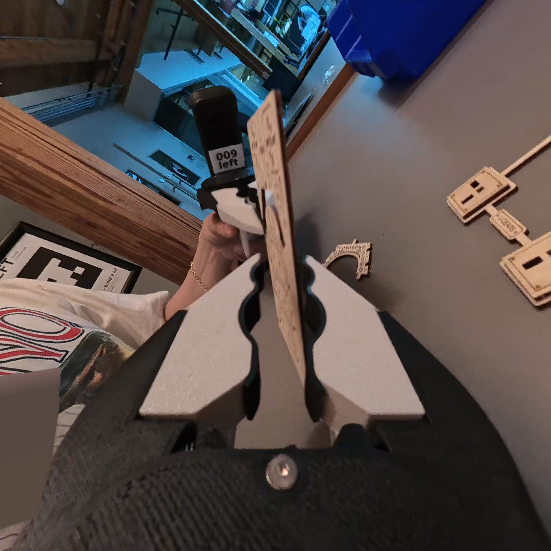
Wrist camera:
Is it more than 20 cm from the camera to pixel (317, 196)? (Y/N)
Answer: Y
Is it more than 40 cm from the camera to pixel (103, 201)? (Y/N)
Answer: Y
Is it more than 27 cm from the camera to pixel (449, 166)? (Y/N)
Answer: N
Is it more than 1.9 cm from the camera to pixel (502, 517)? (Y/N)
Answer: Y
